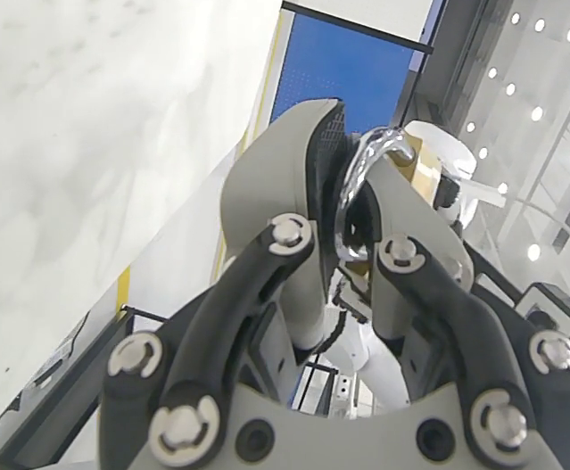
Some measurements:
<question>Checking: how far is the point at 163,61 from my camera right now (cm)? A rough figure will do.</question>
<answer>31 cm</answer>
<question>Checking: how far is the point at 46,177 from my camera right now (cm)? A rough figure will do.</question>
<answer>25 cm</answer>
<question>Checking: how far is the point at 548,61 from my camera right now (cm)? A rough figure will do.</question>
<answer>823 cm</answer>
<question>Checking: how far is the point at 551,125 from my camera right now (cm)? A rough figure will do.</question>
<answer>811 cm</answer>
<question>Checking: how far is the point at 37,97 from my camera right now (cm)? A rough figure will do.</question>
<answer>21 cm</answer>
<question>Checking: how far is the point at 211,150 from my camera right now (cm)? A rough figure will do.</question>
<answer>55 cm</answer>
